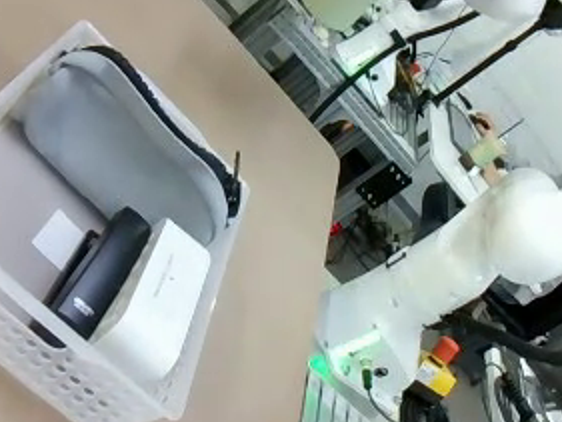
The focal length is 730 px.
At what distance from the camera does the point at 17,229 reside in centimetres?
50.4

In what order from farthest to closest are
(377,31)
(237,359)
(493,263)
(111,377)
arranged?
1. (377,31)
2. (493,263)
3. (237,359)
4. (111,377)

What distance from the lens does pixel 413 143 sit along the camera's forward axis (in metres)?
1.916

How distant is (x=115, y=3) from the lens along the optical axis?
2.657 feet

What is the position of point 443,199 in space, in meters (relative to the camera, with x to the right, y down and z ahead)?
(0.464, -0.036, 2.046)

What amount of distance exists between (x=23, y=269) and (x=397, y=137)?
1.429 metres

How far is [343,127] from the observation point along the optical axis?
6.741 feet

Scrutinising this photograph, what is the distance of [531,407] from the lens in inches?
47.36

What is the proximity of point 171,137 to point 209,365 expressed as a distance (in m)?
0.193

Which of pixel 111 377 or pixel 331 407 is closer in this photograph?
pixel 111 377

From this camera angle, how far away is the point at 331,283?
1.074 m

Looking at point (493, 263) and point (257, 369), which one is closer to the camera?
point (257, 369)

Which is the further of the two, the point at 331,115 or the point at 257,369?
the point at 331,115

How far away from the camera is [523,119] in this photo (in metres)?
3.053

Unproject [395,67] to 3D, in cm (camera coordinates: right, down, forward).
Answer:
(32.1, -40.5, 200.0)

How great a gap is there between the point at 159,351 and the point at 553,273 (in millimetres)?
569

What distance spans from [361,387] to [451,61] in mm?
2100

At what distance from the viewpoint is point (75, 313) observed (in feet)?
1.516

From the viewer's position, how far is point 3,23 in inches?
24.39

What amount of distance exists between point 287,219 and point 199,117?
0.515 feet

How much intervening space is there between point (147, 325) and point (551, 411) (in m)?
1.077

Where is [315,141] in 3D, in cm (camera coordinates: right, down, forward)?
(5.1, -10.4, 107.4)

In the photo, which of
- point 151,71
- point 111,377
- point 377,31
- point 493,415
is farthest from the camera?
point 377,31
